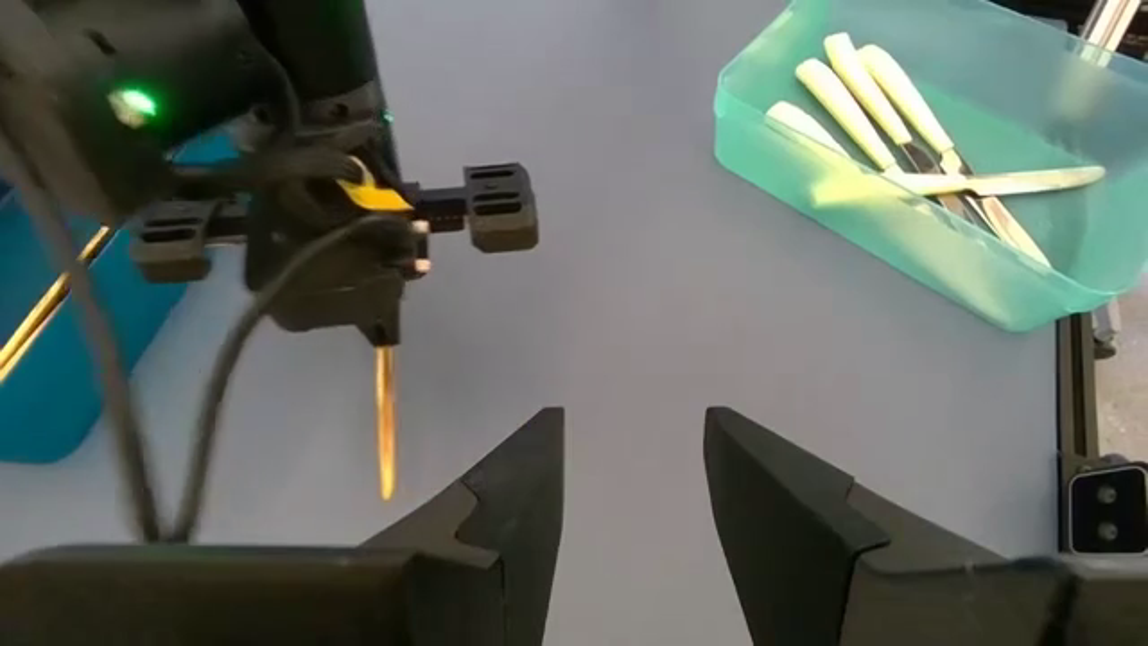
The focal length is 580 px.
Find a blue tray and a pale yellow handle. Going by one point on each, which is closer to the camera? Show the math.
Blue tray: at (49, 392), depth ~ 31.8 cm
Pale yellow handle: at (818, 79), depth ~ 44.6 cm
Comparison: 31.8 < 44.6
Closer to the camera: blue tray
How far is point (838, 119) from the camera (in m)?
0.439
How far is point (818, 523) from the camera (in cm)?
6.5
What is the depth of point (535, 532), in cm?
7.2
